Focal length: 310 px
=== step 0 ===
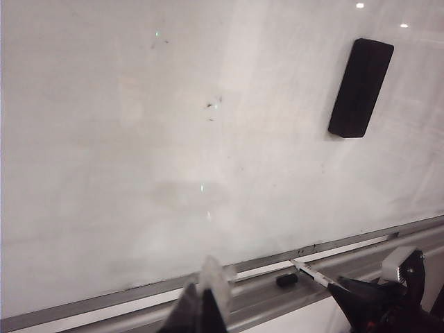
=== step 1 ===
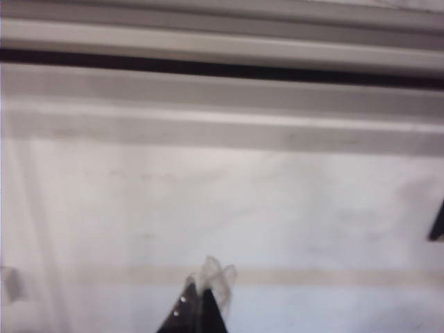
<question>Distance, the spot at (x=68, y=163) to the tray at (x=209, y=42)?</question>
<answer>326 mm</answer>
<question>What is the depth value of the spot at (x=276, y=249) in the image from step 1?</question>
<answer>583 mm</answer>
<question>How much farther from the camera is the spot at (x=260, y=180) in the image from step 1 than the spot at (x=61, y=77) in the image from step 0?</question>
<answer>266 mm</answer>
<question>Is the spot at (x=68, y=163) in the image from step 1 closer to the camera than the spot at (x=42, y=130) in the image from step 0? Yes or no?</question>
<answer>no</answer>
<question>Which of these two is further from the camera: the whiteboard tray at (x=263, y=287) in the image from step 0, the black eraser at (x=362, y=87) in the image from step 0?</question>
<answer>the whiteboard tray</answer>
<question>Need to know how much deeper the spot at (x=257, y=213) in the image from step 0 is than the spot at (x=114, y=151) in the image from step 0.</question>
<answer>146 mm</answer>
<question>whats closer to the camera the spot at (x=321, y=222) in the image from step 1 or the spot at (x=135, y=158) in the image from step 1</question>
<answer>the spot at (x=135, y=158) in the image from step 1</answer>
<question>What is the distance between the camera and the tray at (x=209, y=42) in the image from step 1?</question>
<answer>238 mm</answer>
